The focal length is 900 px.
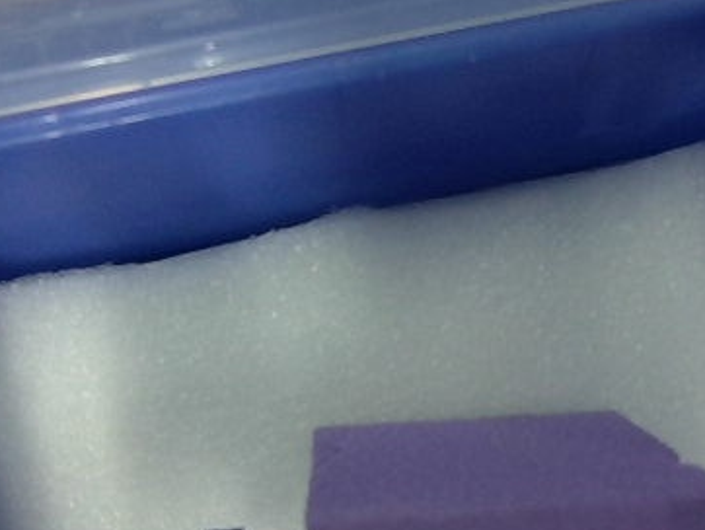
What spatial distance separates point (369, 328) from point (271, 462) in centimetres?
3.2

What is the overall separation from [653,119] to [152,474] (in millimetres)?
118

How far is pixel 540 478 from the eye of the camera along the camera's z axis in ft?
0.428

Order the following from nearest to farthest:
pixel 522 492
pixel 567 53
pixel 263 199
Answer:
pixel 522 492 → pixel 567 53 → pixel 263 199

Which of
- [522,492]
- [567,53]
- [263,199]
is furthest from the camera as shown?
[263,199]

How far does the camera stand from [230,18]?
0.480 feet

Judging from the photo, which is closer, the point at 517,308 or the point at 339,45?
the point at 339,45

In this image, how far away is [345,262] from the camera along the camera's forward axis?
0.177 metres

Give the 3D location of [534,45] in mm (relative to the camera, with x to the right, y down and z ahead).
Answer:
(30, -36, 144)

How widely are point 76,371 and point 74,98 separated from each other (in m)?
0.059

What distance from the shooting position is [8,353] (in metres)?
0.174

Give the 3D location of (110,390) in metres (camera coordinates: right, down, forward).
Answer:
(-0.046, 0.024, 0.176)

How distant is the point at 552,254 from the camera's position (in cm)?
17.8

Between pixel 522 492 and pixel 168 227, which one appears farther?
pixel 168 227

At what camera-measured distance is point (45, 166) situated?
0.147 meters

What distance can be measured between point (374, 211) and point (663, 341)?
2.51 inches

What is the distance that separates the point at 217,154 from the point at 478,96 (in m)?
0.045

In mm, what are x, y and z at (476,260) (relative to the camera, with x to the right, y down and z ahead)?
(25, -1, 178)

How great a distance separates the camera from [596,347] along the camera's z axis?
0.586 feet

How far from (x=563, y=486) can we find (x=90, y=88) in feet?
0.300

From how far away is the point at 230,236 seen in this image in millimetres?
181

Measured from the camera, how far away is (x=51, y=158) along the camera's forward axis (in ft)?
0.477
